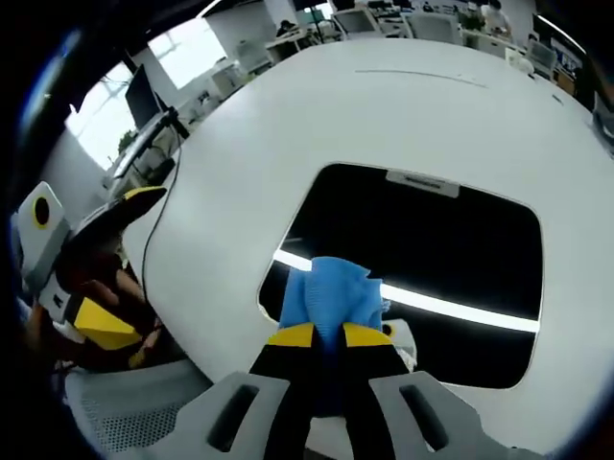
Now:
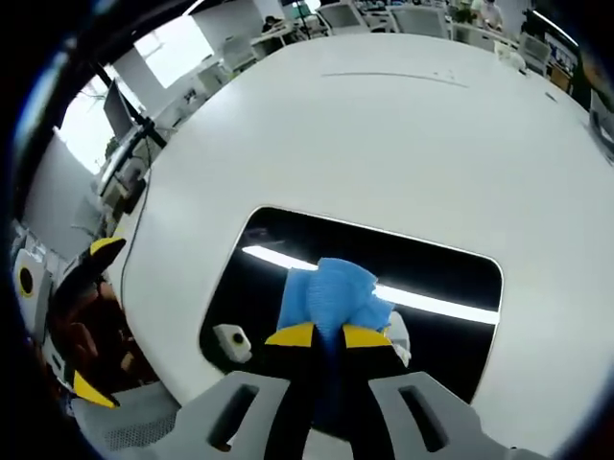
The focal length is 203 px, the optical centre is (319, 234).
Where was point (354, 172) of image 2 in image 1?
[412, 142]
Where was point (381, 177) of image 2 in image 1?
[434, 146]
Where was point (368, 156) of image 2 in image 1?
[420, 131]
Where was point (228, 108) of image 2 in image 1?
[266, 96]
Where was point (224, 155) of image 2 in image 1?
[275, 129]
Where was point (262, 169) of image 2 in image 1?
[322, 137]
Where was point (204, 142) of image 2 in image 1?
[245, 122]
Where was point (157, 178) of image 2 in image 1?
[190, 157]
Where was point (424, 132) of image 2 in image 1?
[459, 118]
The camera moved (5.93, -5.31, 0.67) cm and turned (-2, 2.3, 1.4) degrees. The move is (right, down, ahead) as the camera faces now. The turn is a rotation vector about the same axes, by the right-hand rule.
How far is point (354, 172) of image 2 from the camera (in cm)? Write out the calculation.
Same point in image 1: (412, 142)
Lens distortion: too large to triangulate
Depth: about 18.4 cm
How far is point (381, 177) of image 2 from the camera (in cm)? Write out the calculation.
Same point in image 1: (434, 146)
Lens distortion: too large to triangulate
Depth: about 17.4 cm
